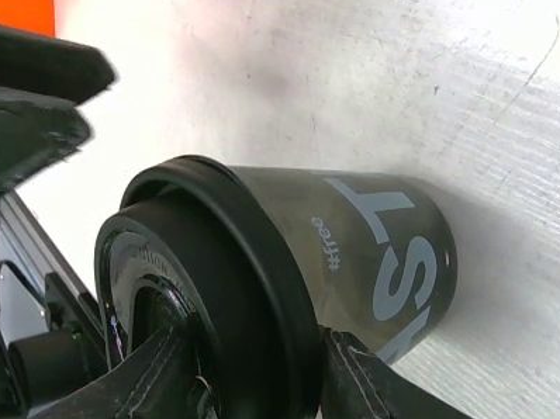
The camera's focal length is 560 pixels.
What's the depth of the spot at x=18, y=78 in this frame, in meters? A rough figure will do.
Approximately 0.19m
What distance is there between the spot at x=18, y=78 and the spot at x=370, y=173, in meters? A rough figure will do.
Approximately 0.13m
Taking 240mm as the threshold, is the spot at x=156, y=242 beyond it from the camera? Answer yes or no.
No
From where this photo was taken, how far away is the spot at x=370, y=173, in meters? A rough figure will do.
Approximately 0.21m
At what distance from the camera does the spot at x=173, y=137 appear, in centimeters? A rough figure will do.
Approximately 33cm
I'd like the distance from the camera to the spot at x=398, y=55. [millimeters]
Approximately 207mm
